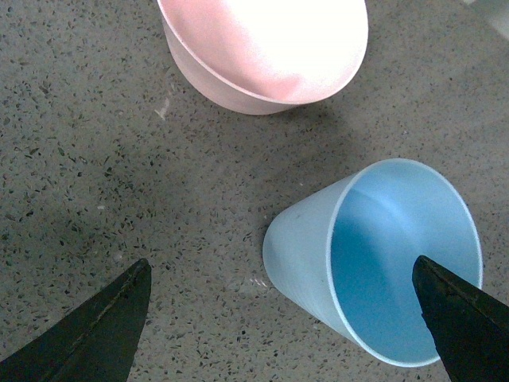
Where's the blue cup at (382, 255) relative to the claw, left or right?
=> right
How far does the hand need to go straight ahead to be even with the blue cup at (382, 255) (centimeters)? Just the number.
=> 4.8
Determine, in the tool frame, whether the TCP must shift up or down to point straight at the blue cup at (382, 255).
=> down
